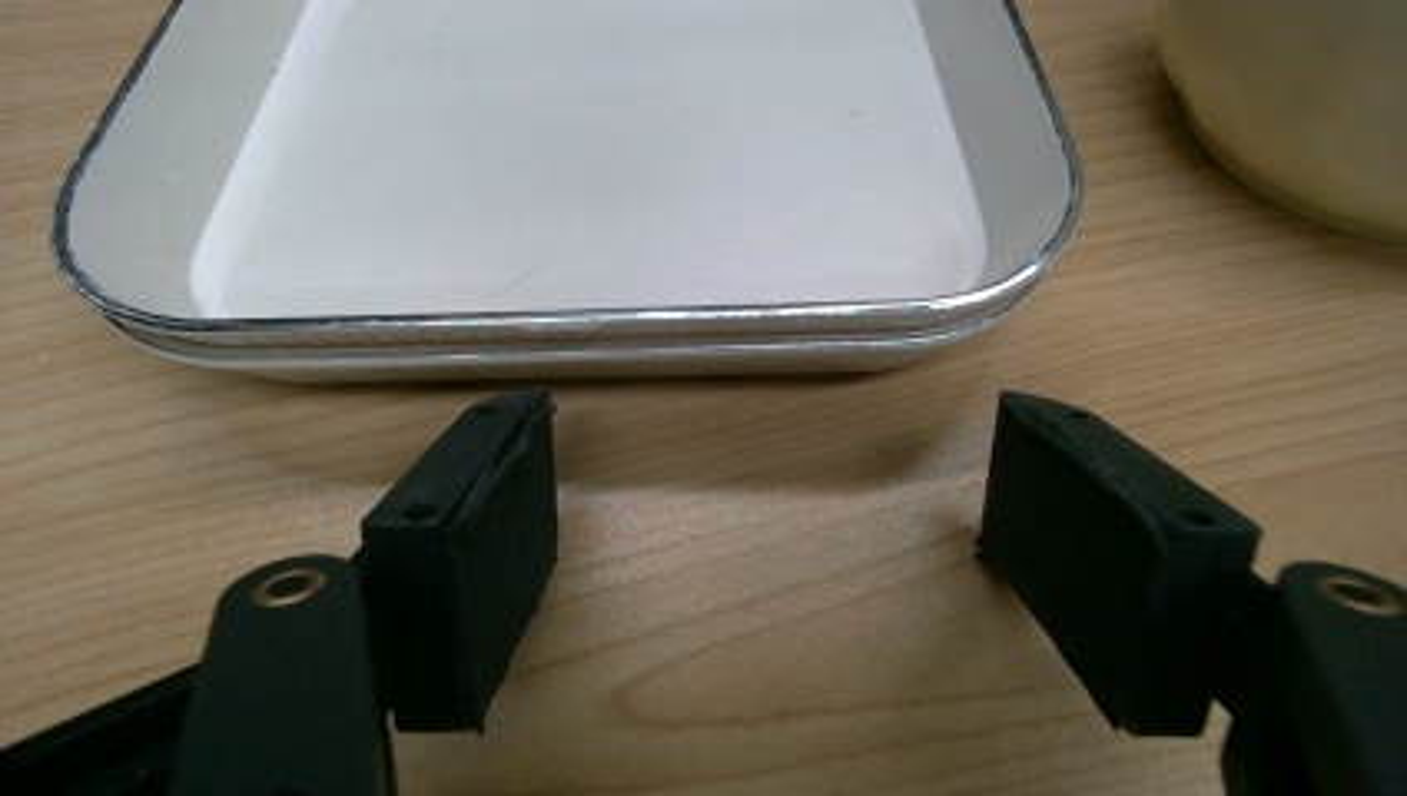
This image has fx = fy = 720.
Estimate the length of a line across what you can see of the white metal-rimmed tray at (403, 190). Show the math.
Actual size ~ 15.1 cm
Opposite edges: (68, 189), (1076, 189)
Size in the image = 1076 - 68 = 1008 px
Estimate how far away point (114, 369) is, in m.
0.119
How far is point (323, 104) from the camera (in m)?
0.148
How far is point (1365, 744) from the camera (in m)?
0.046
